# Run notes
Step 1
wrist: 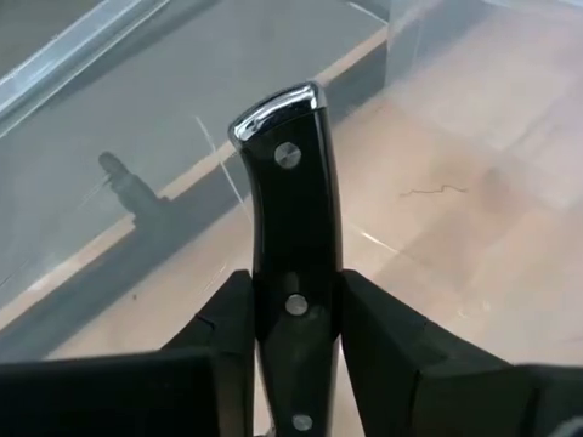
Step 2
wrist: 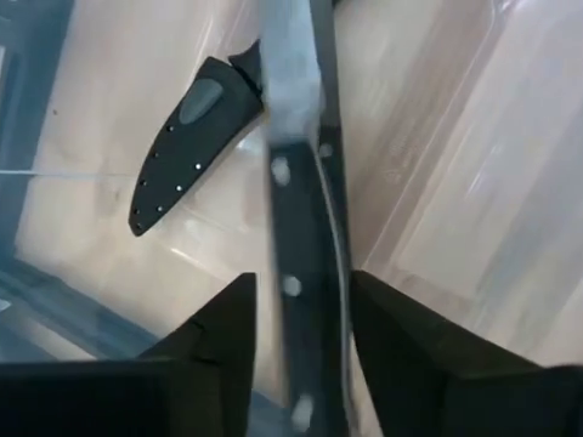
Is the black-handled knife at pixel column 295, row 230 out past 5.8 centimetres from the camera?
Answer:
yes
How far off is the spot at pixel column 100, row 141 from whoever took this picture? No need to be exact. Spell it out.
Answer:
twenty-four centimetres
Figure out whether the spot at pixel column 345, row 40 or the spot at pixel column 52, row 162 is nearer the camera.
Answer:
the spot at pixel column 345, row 40
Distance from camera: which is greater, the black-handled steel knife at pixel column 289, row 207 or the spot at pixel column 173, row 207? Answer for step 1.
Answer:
the spot at pixel column 173, row 207
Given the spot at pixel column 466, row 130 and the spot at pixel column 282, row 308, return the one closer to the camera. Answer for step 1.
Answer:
the spot at pixel column 282, row 308
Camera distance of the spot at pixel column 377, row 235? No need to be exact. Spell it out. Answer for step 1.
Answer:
twenty-four centimetres
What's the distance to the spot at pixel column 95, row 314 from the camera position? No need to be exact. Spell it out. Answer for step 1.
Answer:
twenty-three centimetres
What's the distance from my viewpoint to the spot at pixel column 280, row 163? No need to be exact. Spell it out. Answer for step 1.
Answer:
nine centimetres
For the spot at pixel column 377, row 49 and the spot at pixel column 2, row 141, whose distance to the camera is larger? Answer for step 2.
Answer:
the spot at pixel column 2, row 141
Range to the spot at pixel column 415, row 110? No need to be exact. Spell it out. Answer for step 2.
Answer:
twenty centimetres
